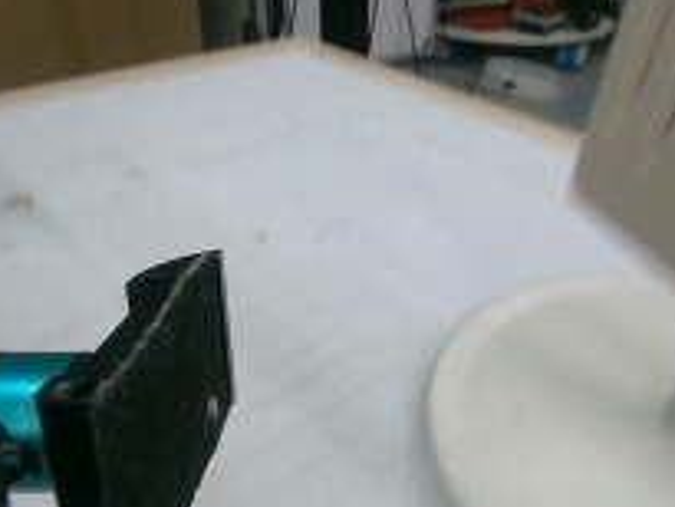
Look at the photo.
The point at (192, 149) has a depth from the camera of 52.3 cm.
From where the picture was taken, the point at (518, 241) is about 40.4 cm away.
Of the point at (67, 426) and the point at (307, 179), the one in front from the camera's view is the point at (67, 426).
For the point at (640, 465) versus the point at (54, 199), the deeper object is the point at (54, 199).
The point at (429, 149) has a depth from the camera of 52.1 cm.
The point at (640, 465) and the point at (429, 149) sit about 31.8 cm from each other.
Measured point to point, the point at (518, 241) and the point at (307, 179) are 15.0 cm apart.
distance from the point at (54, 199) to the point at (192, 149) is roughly 10.6 cm
